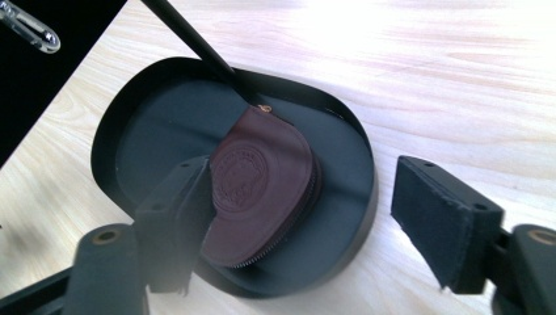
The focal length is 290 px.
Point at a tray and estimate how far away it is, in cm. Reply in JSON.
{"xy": [150, 131], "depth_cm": 30.8}
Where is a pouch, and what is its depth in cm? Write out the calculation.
Location: (262, 188)
Edges: (203, 249), (299, 132)
Apparent span = √((299 − 203)² + (249 − 132)²) = 151 px
Physical span ≈ 10.3 cm
Depth = focal length × physical span ÷ apparent span = 290 × 10.3 ÷ 151 = 19.8 cm
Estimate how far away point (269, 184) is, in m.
0.186
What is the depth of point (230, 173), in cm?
20.3
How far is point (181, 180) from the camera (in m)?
0.083
